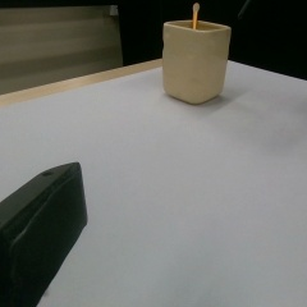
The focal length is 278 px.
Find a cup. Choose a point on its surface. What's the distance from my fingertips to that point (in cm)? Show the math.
Where the fingertips would meet: at (215, 169), depth: about 11.2 cm
Cup: at (196, 60), depth: about 39.1 cm
Ahead = object depth - fingertip depth = 39.1 - 11.2 = 27.9 cm
Right of the fingertips: about 0.0 cm
Down from the fingertips: about -13.8 cm
Total distance = sqrt(ahead^2 + right^2 + down^2) = sqrt(27.9^2 + 0.0^2 + (-13.8)^2) = 31.1 cm
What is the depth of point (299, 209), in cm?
25.4
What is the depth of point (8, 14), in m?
1.251
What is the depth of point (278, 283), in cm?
18.9
